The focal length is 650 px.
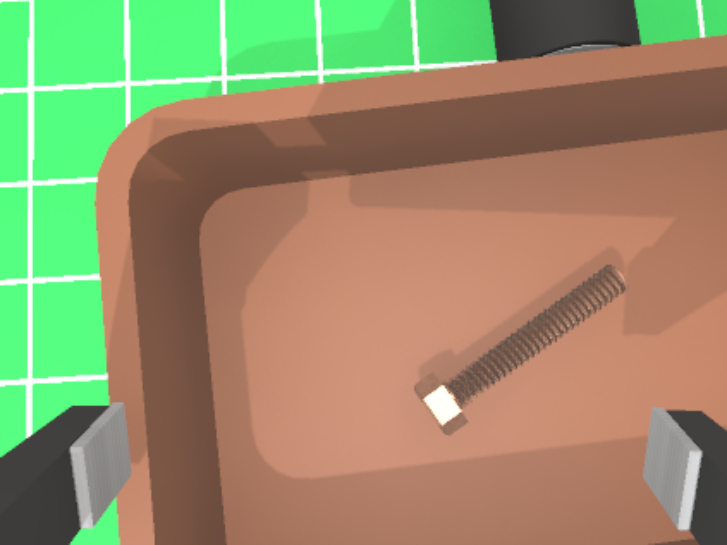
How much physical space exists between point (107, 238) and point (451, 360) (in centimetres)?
8.1

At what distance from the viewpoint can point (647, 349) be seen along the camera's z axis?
0.154 m

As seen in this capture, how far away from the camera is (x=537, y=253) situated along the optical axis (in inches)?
6.28

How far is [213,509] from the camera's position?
0.493 feet

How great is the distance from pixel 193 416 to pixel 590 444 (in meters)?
0.093

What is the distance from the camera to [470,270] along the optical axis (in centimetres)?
16.0

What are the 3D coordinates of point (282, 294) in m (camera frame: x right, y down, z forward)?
(-0.020, 0.006, 0.163)

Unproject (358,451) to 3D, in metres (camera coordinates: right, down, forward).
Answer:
(-0.001, 0.043, 0.156)

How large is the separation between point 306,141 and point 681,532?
0.413ft

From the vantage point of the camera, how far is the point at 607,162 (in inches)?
6.35

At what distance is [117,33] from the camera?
0.590ft

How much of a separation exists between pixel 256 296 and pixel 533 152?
3.10 inches

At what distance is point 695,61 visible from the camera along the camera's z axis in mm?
122

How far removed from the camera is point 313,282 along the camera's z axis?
16.3cm
